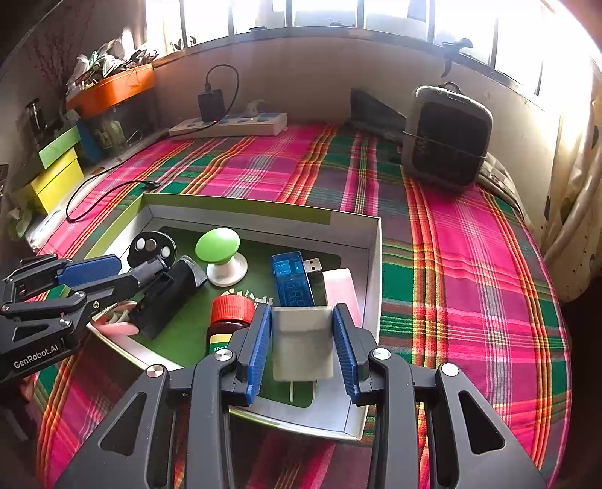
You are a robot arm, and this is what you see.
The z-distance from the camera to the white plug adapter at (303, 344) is 11.1 centimeters.
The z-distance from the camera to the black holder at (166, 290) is 14.2 centimeters.
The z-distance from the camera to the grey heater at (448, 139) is 21.7 centimeters.
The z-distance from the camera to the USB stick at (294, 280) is 15.3 centimeters.
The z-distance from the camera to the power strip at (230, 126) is 37.5 centimeters.
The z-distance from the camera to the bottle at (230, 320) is 11.9 centimeters.
